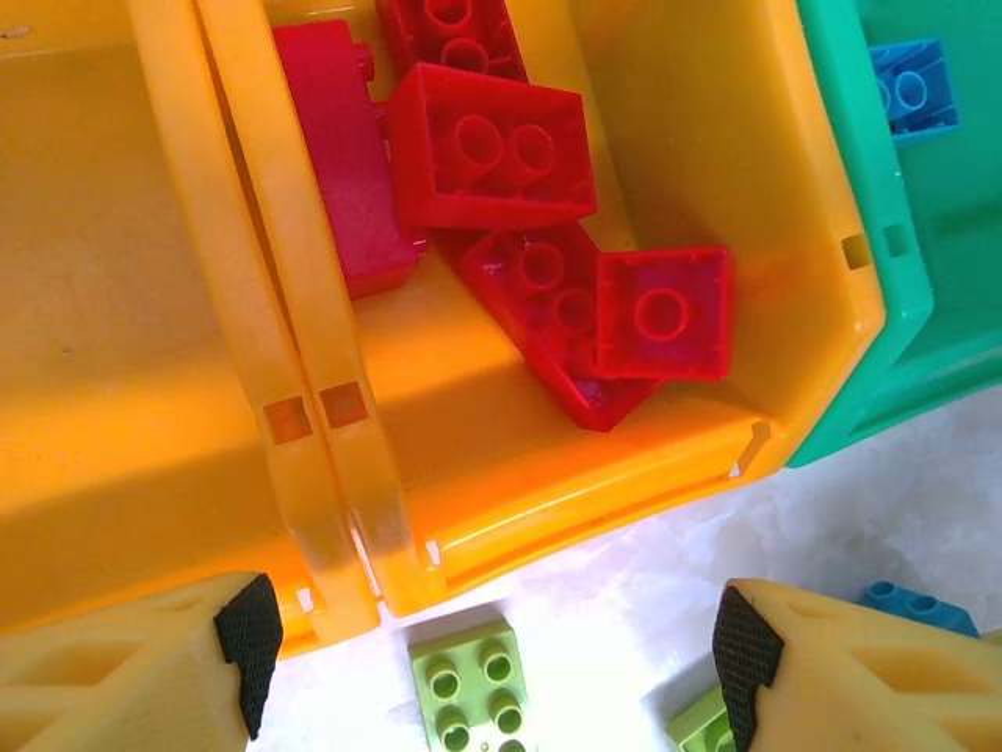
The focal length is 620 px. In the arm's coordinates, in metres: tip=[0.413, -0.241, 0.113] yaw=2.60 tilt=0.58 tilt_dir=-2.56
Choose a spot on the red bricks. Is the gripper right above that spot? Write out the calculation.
Red bricks: pixel (489, 149)
Going straight down, the gripper lands at: (435, 543)
Error right in the picture ≈ 0.011 m
Error up in the picture ≈ 0.094 m
Picture right, in the arm's axes = (cos(yaw), sin(yaw)) = (cos(2.60), sin(2.60)) = (-0.857, 0.516)
Picture up, in the arm's axes = (-sin(yaw), cos(yaw)) = (-0.516, -0.857)
Move = error right · picture right + error up · picture up = 0.011 · (-0.857, 0.516) + 0.094 · (-0.516, -0.857) = (-0.058, -0.075) m
Goal = tip + move = (0.413, -0.241) + (-0.058, -0.075) = (0.355, -0.316) m
Length of the move = √((-0.058)² + (-0.075)²) = 0.095 m
Lined up (within 0.02 m)? 0.095 ≥ 0.02, so no
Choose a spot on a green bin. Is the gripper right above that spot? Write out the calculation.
Green bin: pixel (940, 235)
Going straight down, the gripper lands at: (435, 543)
Error right in the picture ≈ 0.196 m
Error up in the picture ≈ 0.099 m
Picture right, in the arm's axes = (cos(yaw), sin(yaw)) = (cos(2.60), sin(2.60)) = (-0.857, 0.516)
Picture up, in the arm's axes = (-sin(yaw), cos(yaw)) = (-0.516, -0.857)
Move = error right · picture right + error up · picture up = 0.196 · (-0.857, 0.516) + 0.099 · (-0.516, -0.857) = (-0.219, 0.016) m
Goal = tip + move = (0.413, -0.241) + (-0.219, 0.016) = (0.194, -0.225) m
Length of the move = √((-0.219)² + 0.016²) = 0.220 m
Lined up (within 0.02 m)? 0.220 ≥ 0.02, so no
